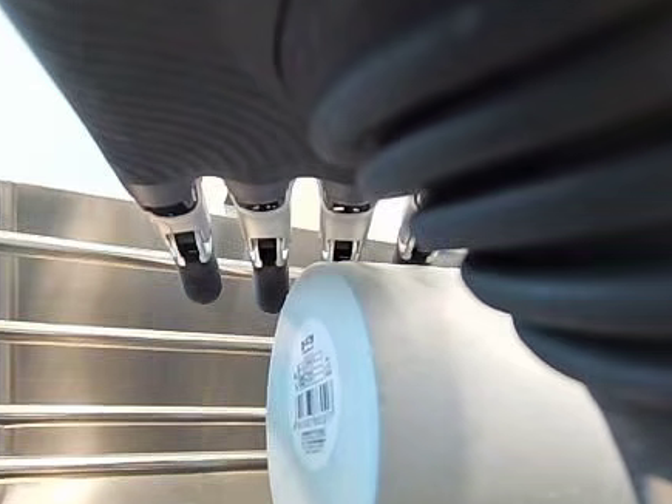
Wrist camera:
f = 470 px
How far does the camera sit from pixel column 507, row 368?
0.092 m

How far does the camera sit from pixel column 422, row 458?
0.081 m

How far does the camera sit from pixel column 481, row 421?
0.085 m

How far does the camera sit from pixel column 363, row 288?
0.098 m

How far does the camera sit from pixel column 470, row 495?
0.083 m

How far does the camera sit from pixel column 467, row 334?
0.093 m

